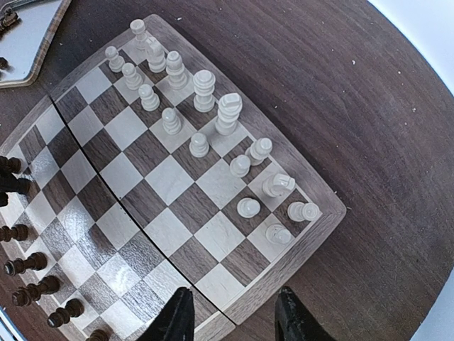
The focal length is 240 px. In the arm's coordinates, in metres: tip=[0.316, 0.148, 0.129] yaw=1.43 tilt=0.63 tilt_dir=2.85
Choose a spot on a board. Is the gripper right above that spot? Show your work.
Board: at (108, 158)
Where the gripper would land: (221, 261)
Gap right in the picture: about -0.097 m
Gap up in the picture: about 0.083 m
Picture right, in the arm's axes = (cos(yaw), sin(yaw)) = (cos(1.43), sin(1.43)) = (0.140, 0.990)
Picture up, in the arm's axes = (-sin(yaw), cos(yaw)) = (-0.990, 0.140)
Move = gap right * picture right + gap up * picture up = -0.097 * (0.140, 0.990) + 0.083 * (-0.990, 0.140) = (-0.096, -0.084) m
Target = tip + move = (0.316, 0.148) + (-0.096, -0.084) = (0.220, 0.064) m
Distance to move = sqrt((-0.096)^2 + (-0.084)^2) = 0.128 m
Lined up (within 0.02 m)? 0.128 >= 0.02, so no
